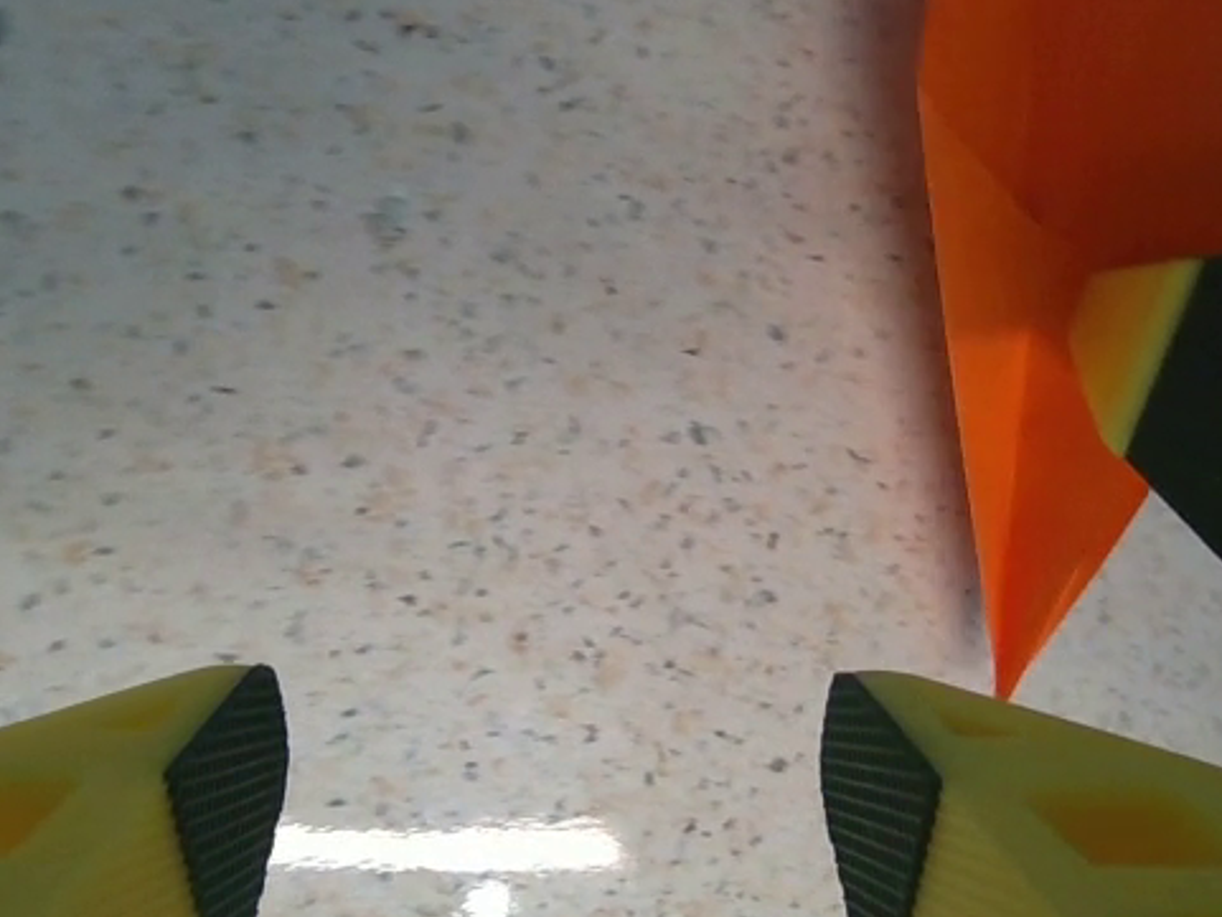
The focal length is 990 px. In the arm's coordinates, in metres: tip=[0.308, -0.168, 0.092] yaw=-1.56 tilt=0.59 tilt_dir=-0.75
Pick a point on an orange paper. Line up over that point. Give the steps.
Orange paper: at (1139, 31)
Where the gripper would land: (351, 532)
Gap right in the picture ≈ 0.151 m
Gap up in the picture ≈ 0.092 m
Picture right, in the arm's axes = (cos(yaw), sin(yaw)) = (cos(-1.56), sin(-1.56)) = (0.011, -1.000)
Picture up, in the arm's axes = (-sin(yaw), cos(yaw)) = (1.000, 0.011)
Move = gap right × picture right + gap up × picture up = 0.151 × (0.011, -1.000) + 0.092 × (1.000, 0.011) = (0.094, -0.150) m
Target = tip + move = (0.308, -0.168) + (0.094, -0.150) = (0.402, -0.318) m
Distance to move = √(0.094² + (-0.150)²) = 0.177 m
Lined up before the move (within 0.02 m)? 0.177 ≥ 0.02, so no
